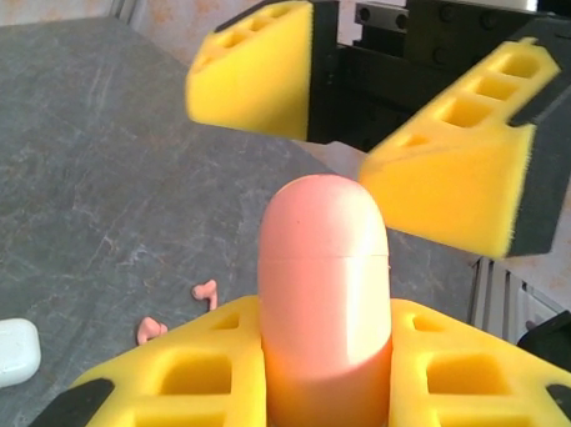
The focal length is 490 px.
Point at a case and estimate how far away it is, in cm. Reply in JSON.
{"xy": [324, 309], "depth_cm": 6.9}
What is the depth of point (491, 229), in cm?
11.1
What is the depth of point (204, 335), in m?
0.074
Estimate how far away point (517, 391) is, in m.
0.060
